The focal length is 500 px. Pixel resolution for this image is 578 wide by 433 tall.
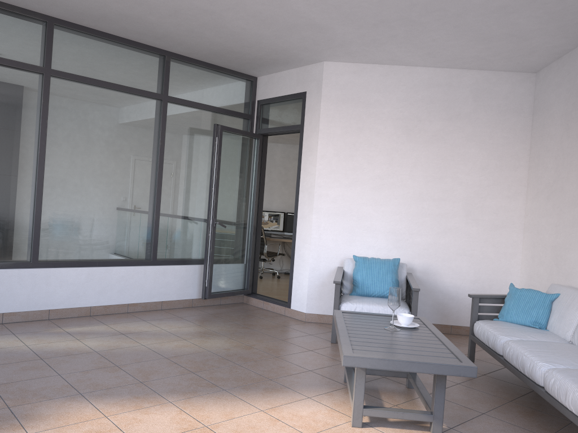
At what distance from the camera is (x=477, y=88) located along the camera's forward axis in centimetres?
545

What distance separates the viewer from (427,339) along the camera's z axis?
3187 mm

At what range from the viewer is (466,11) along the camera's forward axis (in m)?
3.96

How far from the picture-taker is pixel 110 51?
16.9 feet

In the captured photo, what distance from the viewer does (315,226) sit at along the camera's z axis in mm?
5553

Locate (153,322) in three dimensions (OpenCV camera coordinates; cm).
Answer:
(-136, 107, 503)

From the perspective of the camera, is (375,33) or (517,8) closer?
(517,8)

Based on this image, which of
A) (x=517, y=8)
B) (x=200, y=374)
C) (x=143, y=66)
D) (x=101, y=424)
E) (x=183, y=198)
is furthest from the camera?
(x=183, y=198)

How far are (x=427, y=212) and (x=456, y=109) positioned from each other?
3.83 ft

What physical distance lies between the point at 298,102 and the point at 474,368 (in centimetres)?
395

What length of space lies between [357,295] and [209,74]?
10.2 feet

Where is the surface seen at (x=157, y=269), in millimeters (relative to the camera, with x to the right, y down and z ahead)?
(-1471, 589, 5589)

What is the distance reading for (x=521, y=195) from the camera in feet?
17.8

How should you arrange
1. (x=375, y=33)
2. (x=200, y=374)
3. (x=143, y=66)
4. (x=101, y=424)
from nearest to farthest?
(x=101, y=424) → (x=200, y=374) → (x=375, y=33) → (x=143, y=66)

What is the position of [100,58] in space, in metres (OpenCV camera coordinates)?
(-1.92, -1.61, 5.10)

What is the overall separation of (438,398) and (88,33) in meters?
4.57

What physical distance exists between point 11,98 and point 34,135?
1.20ft

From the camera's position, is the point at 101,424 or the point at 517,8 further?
the point at 517,8

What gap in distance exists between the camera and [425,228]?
549 centimetres

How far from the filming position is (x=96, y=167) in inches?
202

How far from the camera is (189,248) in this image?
233 inches

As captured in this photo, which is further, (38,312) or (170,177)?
(170,177)

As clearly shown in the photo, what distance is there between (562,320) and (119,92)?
4.64 meters
